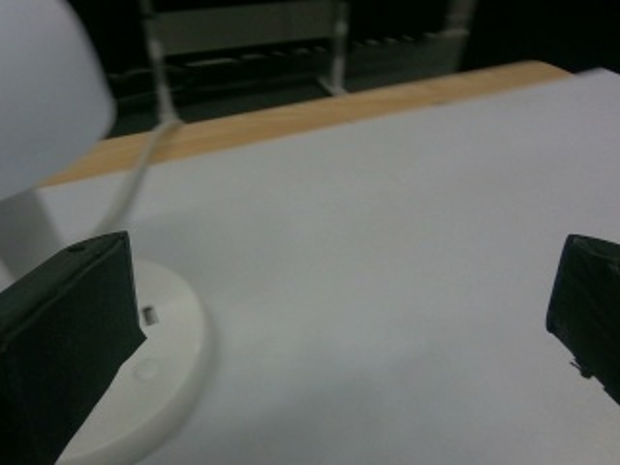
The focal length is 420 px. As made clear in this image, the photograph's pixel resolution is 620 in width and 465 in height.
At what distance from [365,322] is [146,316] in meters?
0.12

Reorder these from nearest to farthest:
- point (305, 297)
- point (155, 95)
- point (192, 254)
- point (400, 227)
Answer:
point (305, 297) < point (192, 254) < point (400, 227) < point (155, 95)

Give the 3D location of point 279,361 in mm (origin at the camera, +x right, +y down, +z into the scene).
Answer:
(-17, 72, 233)

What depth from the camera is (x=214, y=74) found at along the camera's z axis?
1.82m

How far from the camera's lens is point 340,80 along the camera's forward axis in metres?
2.00

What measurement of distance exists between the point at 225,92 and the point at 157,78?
33.1 cm

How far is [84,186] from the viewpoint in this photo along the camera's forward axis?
0.34 m

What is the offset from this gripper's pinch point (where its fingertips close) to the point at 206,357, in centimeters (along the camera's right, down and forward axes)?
(-5.9, 5.5, 9.6)

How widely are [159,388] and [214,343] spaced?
0.05 metres

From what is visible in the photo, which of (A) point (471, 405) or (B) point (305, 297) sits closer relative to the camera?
(A) point (471, 405)

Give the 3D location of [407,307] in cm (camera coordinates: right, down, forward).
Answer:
(6.1, 4.7, 26.4)

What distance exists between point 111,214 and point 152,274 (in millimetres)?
107

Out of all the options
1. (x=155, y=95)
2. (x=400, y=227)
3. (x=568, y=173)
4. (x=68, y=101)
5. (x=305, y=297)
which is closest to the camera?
(x=68, y=101)

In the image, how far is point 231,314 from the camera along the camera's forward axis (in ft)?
0.84

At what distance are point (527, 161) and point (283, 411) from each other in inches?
12.62

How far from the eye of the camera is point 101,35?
4.696ft

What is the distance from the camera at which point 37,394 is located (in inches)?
2.36

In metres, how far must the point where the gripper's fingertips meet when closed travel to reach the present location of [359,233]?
0.20

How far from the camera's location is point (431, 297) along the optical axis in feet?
0.89

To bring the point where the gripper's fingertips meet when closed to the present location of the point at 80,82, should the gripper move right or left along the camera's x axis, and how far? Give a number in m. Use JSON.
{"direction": "left", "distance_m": 0.074}

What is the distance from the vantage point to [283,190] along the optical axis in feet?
1.14

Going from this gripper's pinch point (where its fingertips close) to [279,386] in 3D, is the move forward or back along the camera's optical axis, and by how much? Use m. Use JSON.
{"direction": "forward", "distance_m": 0.109}

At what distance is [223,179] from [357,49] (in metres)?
2.14

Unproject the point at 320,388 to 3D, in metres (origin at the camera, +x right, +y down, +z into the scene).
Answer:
(0.005, 0.083, 0.223)

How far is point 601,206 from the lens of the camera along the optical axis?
34.7 cm

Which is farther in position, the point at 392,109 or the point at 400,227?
the point at 392,109

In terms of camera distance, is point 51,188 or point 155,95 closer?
point 51,188
